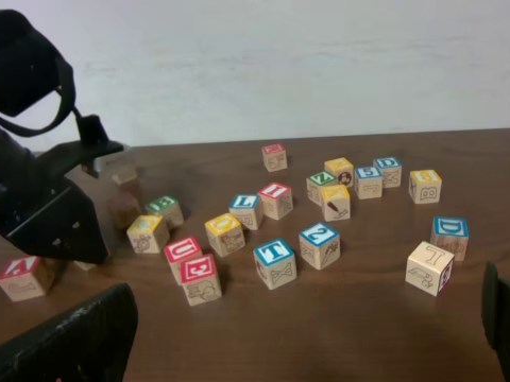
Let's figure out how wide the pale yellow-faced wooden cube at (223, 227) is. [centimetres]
4 centimeters
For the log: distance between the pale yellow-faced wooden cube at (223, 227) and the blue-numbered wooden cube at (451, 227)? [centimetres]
23 centimeters
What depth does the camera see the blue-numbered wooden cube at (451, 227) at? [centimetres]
33 centimeters
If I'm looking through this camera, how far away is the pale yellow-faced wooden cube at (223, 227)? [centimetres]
36 centimeters
